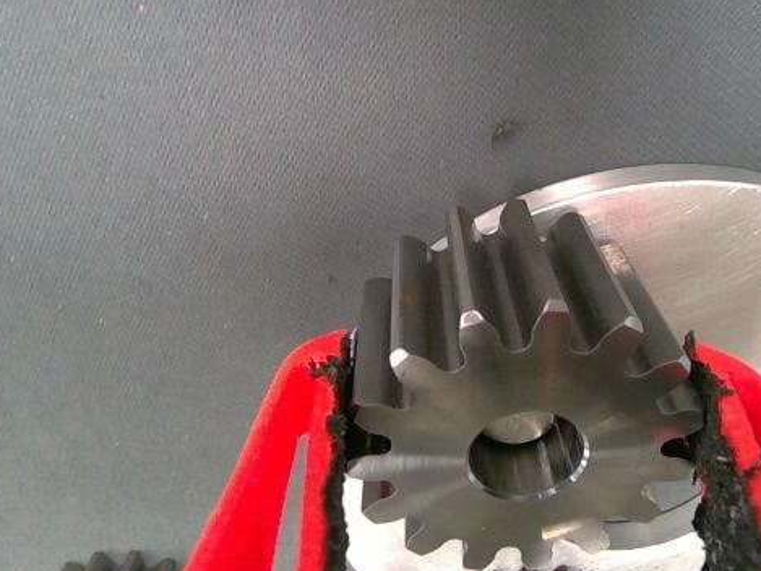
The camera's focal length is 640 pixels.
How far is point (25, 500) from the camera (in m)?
0.147
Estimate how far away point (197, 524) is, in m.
0.153
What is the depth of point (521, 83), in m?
0.108
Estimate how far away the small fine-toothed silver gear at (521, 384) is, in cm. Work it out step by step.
Physical size ≈ 4.4 cm
Opposite edges: (355, 378), (693, 392)
Size in the image = √((693 − 355)² + (392 − 378)²) = 338 px
Distance = focal length × physical size / size in the image = 640 × 4.4 / 338 = 8.3 cm
